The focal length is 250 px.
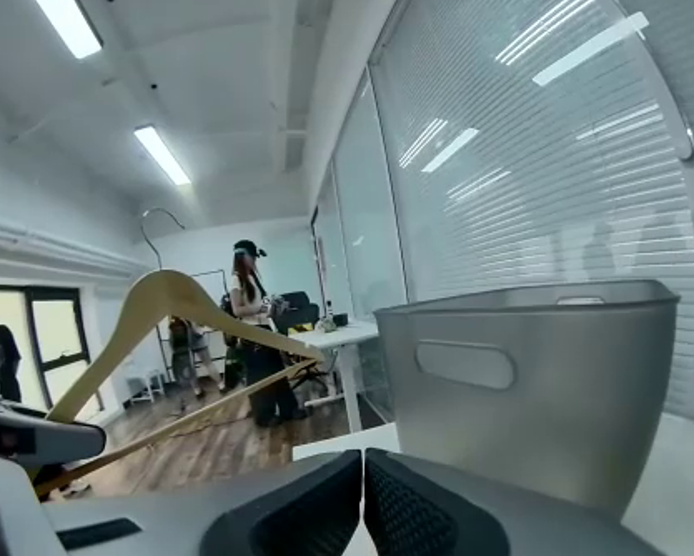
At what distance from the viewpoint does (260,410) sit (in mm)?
2008

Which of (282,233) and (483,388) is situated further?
(282,233)

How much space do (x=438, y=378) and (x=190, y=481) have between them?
1.990m

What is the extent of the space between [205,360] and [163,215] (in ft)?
9.105

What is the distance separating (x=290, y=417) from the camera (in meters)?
2.070

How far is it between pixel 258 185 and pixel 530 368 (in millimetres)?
4888

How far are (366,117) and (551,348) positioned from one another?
175.3 centimetres

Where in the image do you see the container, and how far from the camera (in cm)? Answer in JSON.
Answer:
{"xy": [550, 393], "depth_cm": 10.2}

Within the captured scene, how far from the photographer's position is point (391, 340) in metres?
0.225

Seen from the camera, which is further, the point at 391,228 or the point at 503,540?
the point at 391,228

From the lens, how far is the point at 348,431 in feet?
5.528

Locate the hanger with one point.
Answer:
(150,308)

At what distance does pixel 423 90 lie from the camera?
0.911 m

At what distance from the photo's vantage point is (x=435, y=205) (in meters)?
0.955

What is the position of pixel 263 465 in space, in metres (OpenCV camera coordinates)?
(-0.596, 1.246, 1.381)

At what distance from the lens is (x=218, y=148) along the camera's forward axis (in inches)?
136.86

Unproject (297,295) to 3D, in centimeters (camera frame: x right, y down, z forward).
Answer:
(-54.9, 18.5, 273.6)

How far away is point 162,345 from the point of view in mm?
3430

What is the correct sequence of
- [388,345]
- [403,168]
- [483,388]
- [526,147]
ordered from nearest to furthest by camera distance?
[483,388] → [388,345] → [526,147] → [403,168]
